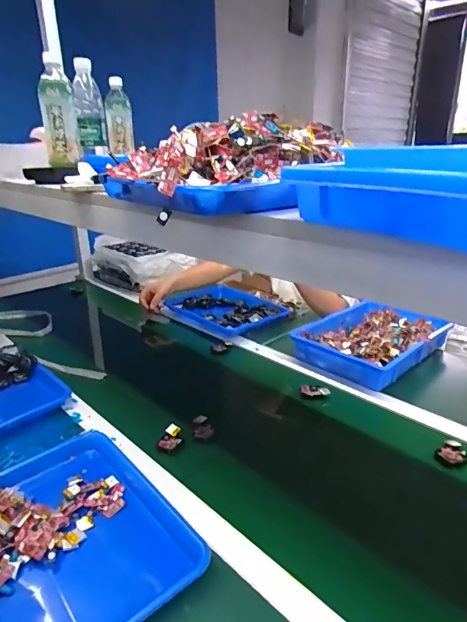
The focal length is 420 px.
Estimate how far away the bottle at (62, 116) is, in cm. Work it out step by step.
Edge pixels: (47, 51), (65, 167)
Physical size ~ 21.9 cm
Apparent size = sqrt((65 - 47)**2 + (167 - 51)**2) = 117 px
Distance from the camera = focal length * physical size / apparent size = 420 * 21.9 / 117 = 78.6 cm
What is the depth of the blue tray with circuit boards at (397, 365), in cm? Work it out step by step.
Edge pixels: (290, 338), (452, 324)
Physical size ~ 39.9 cm
Apparent size = sqrt((452 - 290)**2 + (338 - 324)**2) = 163 px
Distance from the camera = focal length * physical size / apparent size = 420 * 39.9 / 163 = 102.8 cm
